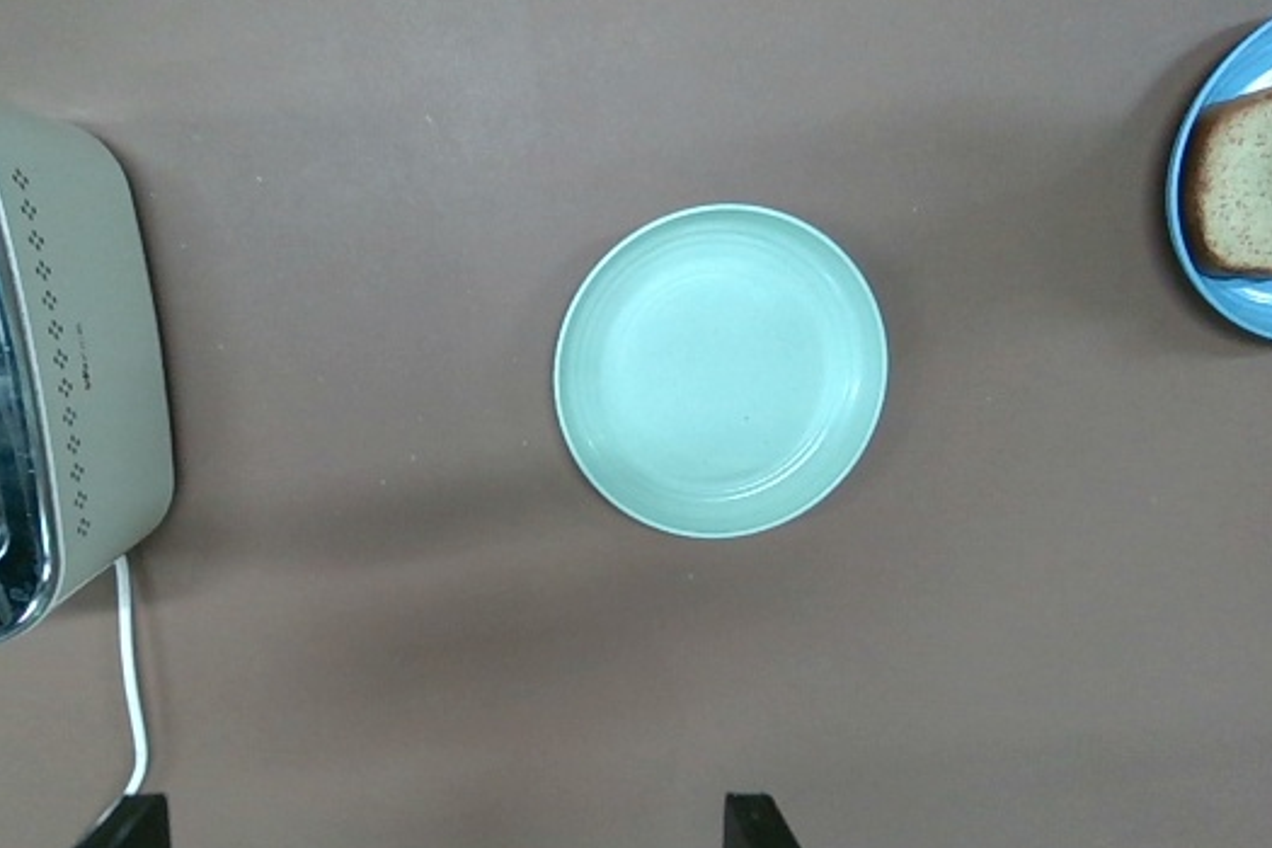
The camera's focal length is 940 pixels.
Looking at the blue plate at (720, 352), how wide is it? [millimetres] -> 198 mm
